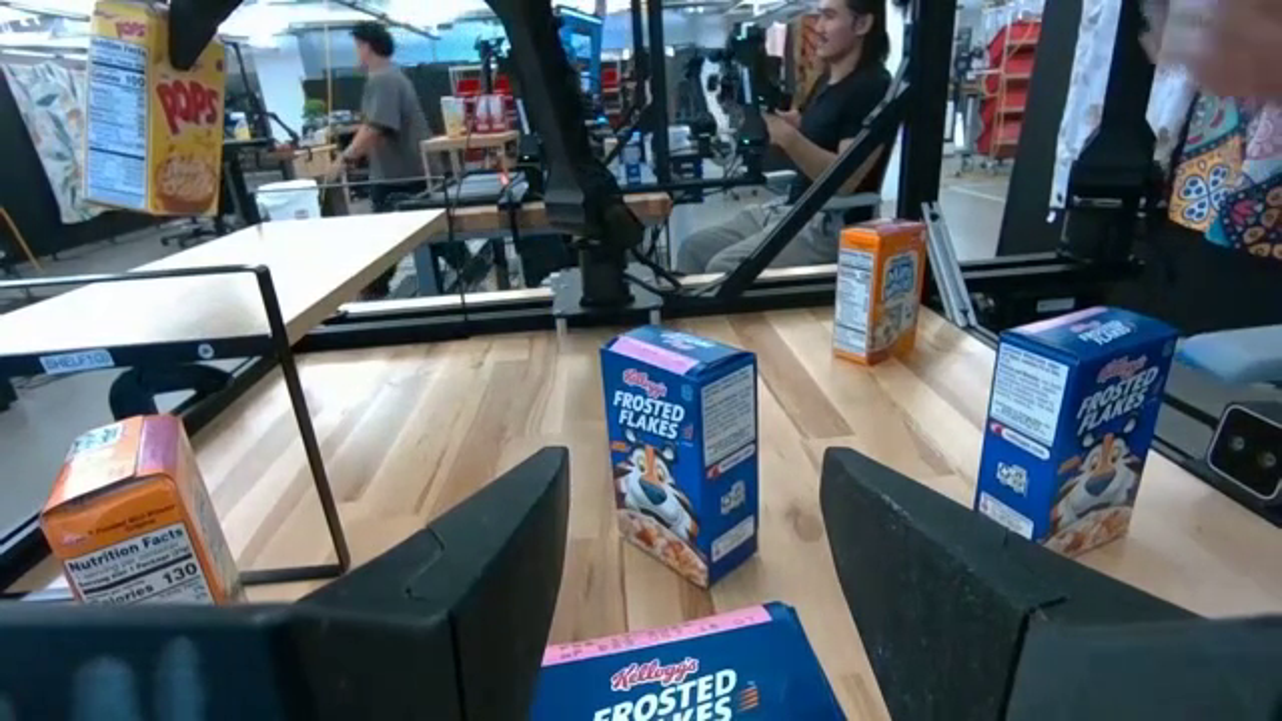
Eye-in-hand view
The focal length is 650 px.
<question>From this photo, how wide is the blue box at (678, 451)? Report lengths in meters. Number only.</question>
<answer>0.082</answer>
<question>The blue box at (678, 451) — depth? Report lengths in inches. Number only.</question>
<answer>12.6</answer>
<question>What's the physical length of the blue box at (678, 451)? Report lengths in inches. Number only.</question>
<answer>5.1</answer>
